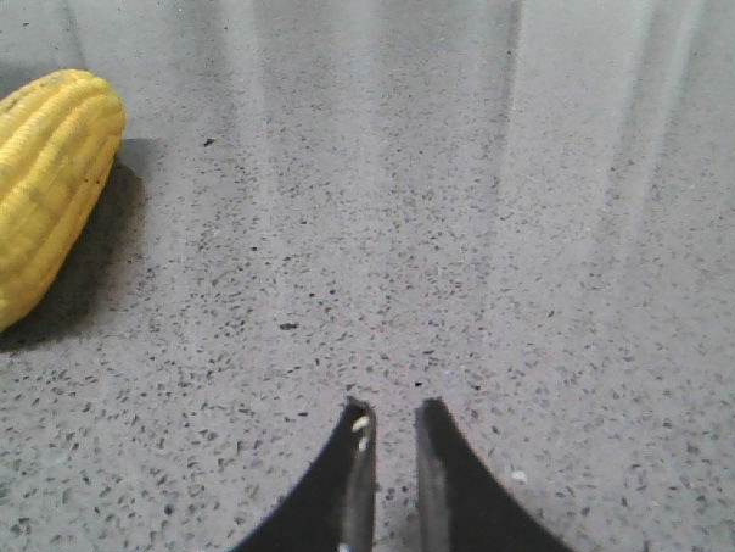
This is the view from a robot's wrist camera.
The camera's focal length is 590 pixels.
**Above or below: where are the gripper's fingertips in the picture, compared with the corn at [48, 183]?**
below

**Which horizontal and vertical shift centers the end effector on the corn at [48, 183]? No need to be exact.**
114 millimeters left, 31 millimeters up

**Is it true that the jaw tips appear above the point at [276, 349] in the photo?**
no

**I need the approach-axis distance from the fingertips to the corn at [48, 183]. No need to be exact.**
100 millimeters

